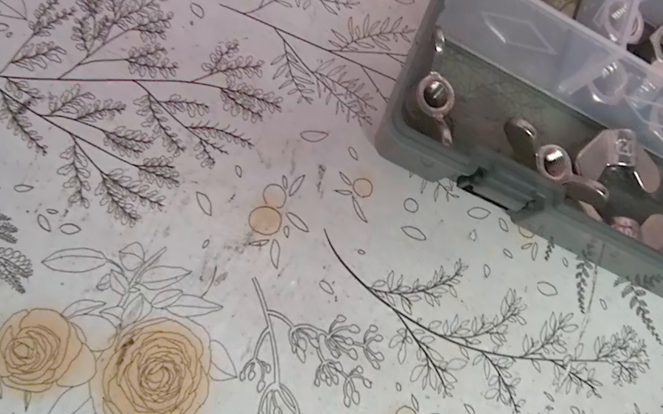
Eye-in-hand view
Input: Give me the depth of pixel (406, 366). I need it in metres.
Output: About 0.238 metres
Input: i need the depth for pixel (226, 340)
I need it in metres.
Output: About 0.231 metres
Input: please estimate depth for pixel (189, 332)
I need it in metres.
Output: About 0.229 metres
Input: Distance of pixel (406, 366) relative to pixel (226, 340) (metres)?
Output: About 0.072 metres
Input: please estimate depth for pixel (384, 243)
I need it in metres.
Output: About 0.243 metres
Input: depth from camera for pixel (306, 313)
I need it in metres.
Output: About 0.235 metres
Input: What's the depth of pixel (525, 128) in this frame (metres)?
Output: About 0.229 metres
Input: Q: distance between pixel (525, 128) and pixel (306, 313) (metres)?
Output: About 0.115 metres
